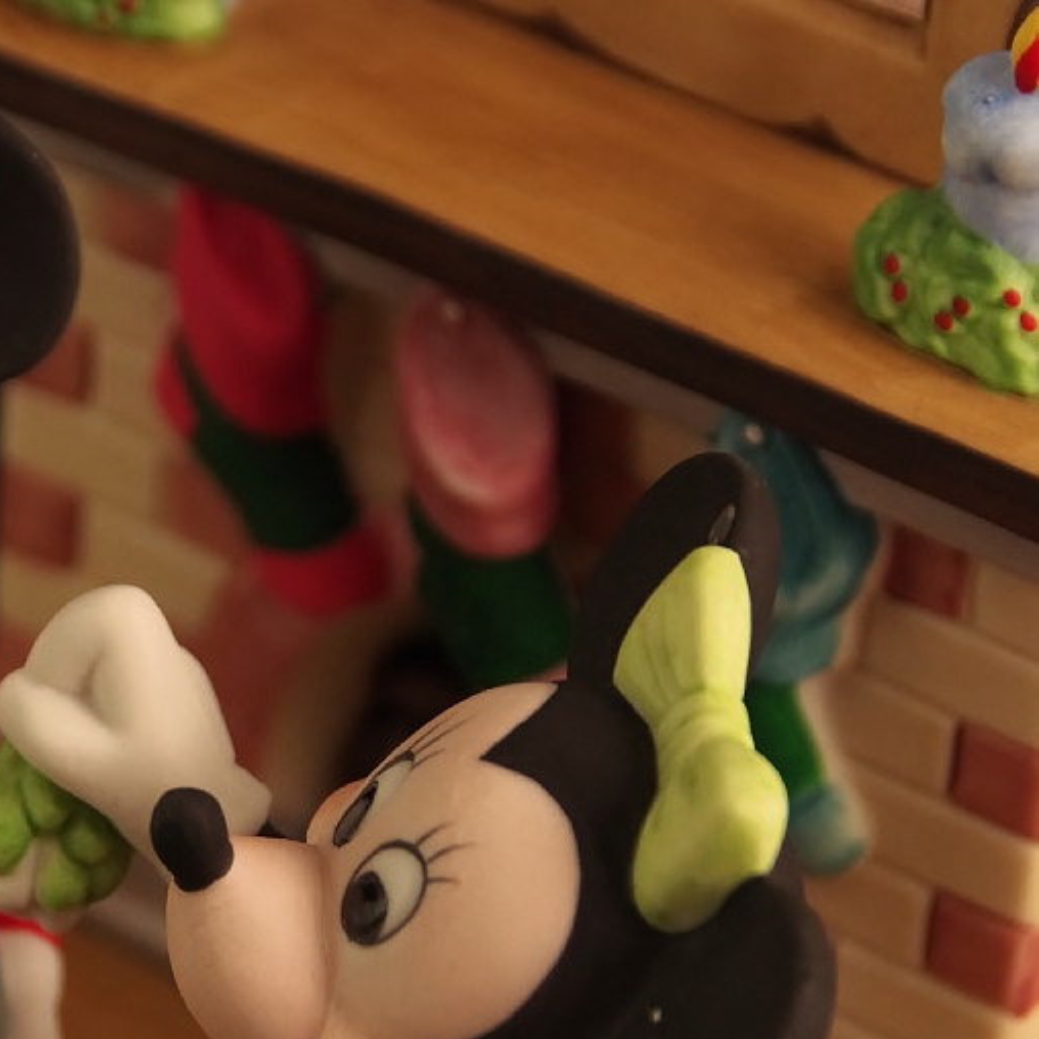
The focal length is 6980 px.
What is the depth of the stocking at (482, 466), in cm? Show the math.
Edges: (438, 290), (479, 689)
Physical span ~ 3.2 cm
Span in pixels = sqrt((479 - 438)**2 + (689 - 290)**2) = 401 px
Depth = focal length * physical span / span in pixels = 6980 * 3.2 / 401 = 55.7 cm
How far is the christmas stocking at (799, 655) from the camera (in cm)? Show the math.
Edges: (773, 427), (827, 877)
Physical span ~ 3.5 cm
Span in pixels = sqrt((827 - 773)**2 + (877 - 427)**2) = 453 px
Depth = focal length * physical span / span in pixels = 6980 * 3.5 / 453 = 53.9 cm
